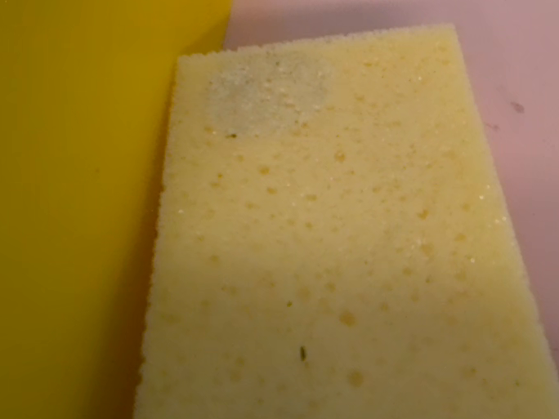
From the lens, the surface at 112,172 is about 11.4 centimeters away.
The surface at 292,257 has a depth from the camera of 10.4 centimeters.
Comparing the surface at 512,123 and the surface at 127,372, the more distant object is the surface at 512,123.
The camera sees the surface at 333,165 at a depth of 11.3 centimeters.
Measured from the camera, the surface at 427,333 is 9.1 centimeters away.
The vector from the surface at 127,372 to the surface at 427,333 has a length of 5.9 centimeters.
